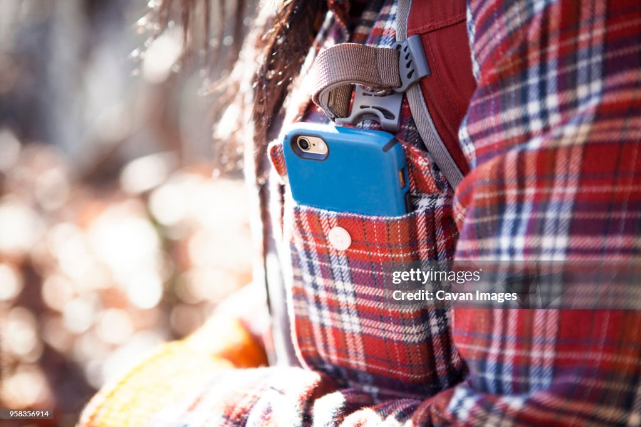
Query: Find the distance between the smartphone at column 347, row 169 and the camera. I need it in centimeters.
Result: The camera is separated from the smartphone at column 347, row 169 by 43.5 cm.
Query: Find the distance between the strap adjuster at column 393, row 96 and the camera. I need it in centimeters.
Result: The camera is separated from the strap adjuster at column 393, row 96 by 43.6 cm.
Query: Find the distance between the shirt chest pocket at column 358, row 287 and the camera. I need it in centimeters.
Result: The camera is separated from the shirt chest pocket at column 358, row 287 by 45.1 cm.
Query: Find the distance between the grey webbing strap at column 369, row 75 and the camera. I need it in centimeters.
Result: The camera is separated from the grey webbing strap at column 369, row 75 by 43.4 cm.
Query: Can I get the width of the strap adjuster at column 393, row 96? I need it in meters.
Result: The real-world width of the strap adjuster at column 393, row 96 is close to 0.028 m.
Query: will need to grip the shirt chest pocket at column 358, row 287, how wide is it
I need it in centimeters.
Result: The shirt chest pocket at column 358, row 287 measures 10.0 cm across.
